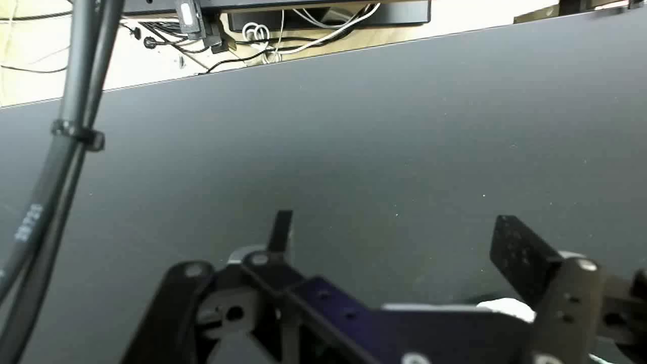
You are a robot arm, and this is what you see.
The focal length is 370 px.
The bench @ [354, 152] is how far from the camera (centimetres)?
47.1 centimeters.
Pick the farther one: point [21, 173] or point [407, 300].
Point [407, 300].
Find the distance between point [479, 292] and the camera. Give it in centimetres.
55.0 centimeters.
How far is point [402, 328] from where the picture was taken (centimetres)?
8.0 centimeters.
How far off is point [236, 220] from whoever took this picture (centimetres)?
48.0 centimeters.
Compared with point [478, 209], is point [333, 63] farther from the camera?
Nope.
